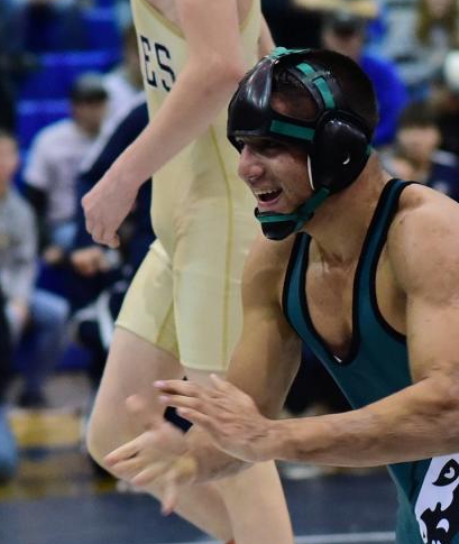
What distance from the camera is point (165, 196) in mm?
4053

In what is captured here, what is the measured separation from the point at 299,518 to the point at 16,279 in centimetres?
298

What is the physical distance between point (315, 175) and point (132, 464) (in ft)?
1.55

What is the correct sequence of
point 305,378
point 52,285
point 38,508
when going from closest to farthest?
point 38,508 → point 305,378 → point 52,285

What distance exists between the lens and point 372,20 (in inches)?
456

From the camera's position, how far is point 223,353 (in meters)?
3.93

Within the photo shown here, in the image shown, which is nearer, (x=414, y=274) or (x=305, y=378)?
(x=414, y=274)

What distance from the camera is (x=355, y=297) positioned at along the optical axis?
127 inches

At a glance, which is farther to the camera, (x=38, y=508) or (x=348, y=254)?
(x=38, y=508)

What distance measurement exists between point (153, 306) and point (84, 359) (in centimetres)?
702

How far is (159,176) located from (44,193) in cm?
615

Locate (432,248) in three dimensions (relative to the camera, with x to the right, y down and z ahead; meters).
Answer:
(0.27, -0.03, 3.10)

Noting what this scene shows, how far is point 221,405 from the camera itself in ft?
9.57

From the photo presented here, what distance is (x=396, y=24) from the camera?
13.5 metres

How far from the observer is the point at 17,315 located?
30.8 feet

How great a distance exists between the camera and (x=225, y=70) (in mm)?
3826

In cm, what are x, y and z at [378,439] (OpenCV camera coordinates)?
(19, 22, 298)

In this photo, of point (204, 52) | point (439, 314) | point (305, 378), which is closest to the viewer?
point (439, 314)

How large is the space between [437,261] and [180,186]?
1014 mm

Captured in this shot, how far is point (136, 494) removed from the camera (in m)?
7.51

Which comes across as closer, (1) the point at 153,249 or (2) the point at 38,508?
(1) the point at 153,249

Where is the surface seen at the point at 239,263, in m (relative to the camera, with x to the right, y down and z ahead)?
(0.02, -0.02, 3.96)

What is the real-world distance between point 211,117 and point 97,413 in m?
0.58
